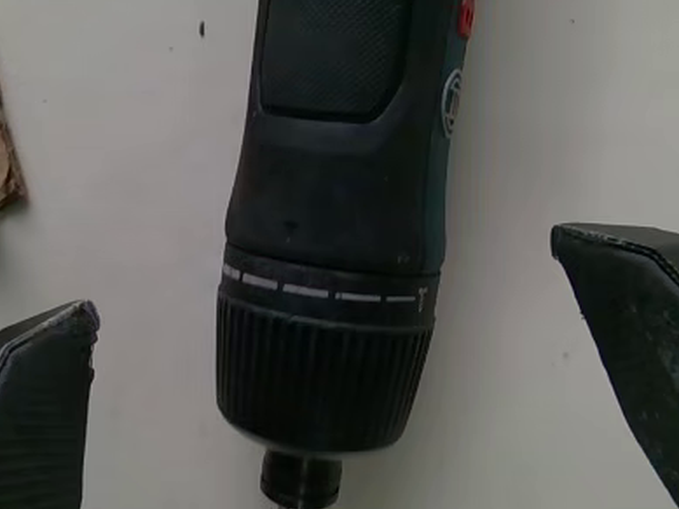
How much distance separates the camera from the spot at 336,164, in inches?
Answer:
5 in.
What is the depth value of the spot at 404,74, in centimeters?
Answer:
12 cm.
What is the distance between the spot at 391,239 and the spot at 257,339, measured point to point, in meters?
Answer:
0.03 m.
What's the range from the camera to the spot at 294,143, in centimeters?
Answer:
13 cm.
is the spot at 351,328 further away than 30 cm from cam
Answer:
No.
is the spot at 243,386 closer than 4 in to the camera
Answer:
No.
